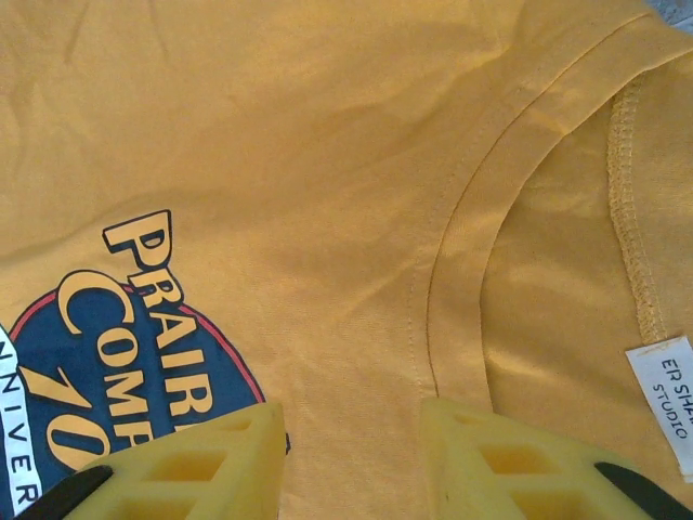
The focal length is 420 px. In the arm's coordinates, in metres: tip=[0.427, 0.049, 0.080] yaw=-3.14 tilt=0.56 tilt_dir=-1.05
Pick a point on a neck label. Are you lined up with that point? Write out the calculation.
Neck label: pixel (663, 395)
Going straight down, the gripper lands at: (400, 366)
Error right in the image ≈ 0.080 m
Error up in the image ≈ -0.006 m
Image right, in the arm's axes = (cos(yaw), sin(yaw)) = (cos(-3.14), sin(-3.14)) = (-1.000, -0.002)
Image up, in the arm's axes = (-sin(yaw), cos(yaw)) = (0.002, -1.000)
Move = error right × image right + error up × image up = 0.080 × (-1.000, -0.002) + (-0.006) × (0.002, -1.000) = (-0.080, 0.006) m
New position = tip + move = (0.427, 0.049) + (-0.080, 0.006) = (0.347, 0.055) m
Length of the move = √((-0.080)² + 0.006²) = 0.080 m
Lined up (within 0.02 m)? 0.080 ≥ 0.02, so no
